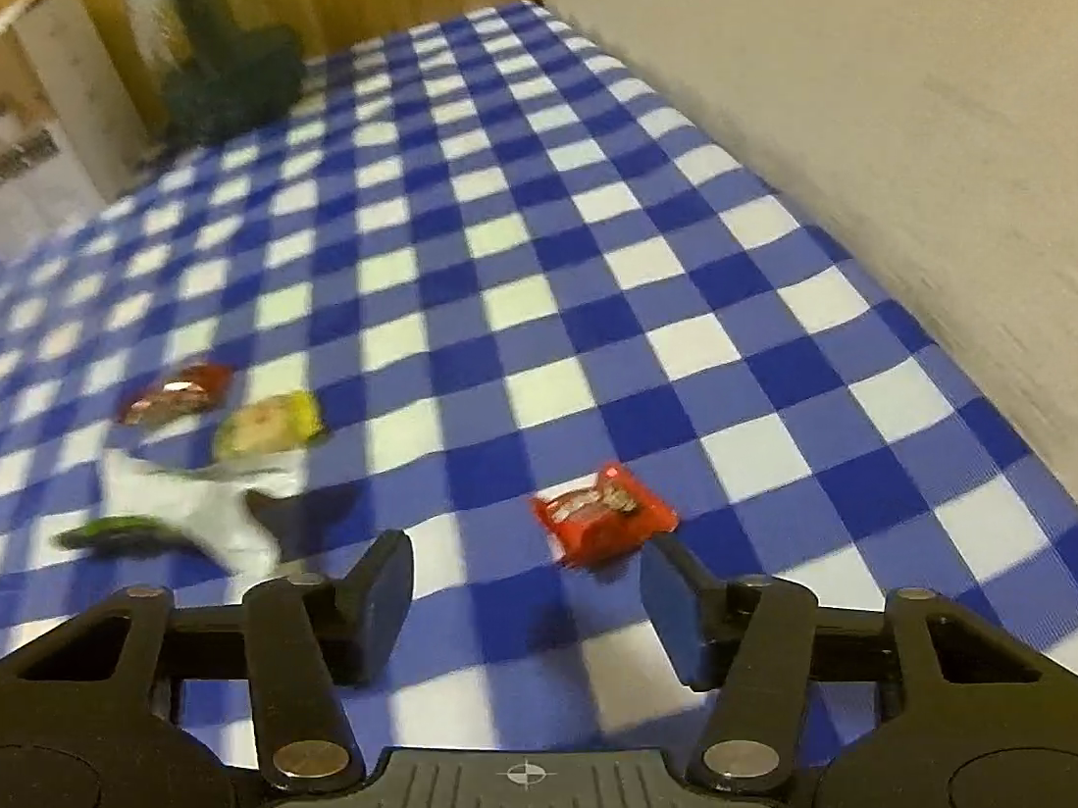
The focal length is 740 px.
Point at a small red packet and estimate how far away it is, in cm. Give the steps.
Pixel: (600, 512)
Opposite edges: (588, 482), (628, 556)
Size in the image = sqrt((628 - 588)^2 + (556 - 482)^2) = 84 px
True size ≈ 2.5 cm
Distance from the camera = focal length * true size / size in the image = 740 * 2.5 / 84 = 22.0 cm
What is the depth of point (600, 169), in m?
0.372
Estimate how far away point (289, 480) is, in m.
0.263
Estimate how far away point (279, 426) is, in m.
0.273
